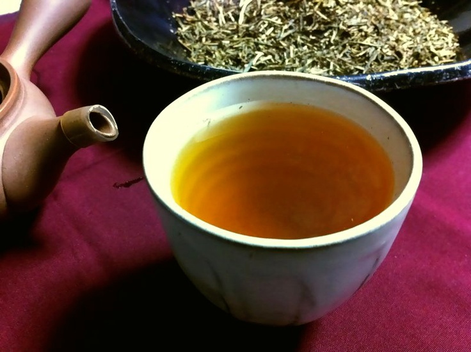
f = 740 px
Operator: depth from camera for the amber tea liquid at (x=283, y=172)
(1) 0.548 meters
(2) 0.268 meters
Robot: (2)
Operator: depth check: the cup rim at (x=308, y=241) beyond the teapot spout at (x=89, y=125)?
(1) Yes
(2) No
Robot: (2)
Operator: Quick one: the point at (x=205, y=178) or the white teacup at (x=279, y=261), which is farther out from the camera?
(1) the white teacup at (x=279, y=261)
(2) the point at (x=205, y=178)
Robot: (2)
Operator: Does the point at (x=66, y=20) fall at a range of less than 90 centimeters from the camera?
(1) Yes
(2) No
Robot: (1)
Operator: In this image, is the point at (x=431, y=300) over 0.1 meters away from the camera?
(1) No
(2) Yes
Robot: (2)
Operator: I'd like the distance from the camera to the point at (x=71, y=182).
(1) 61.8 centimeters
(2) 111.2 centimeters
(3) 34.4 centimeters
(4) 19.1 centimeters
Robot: (3)
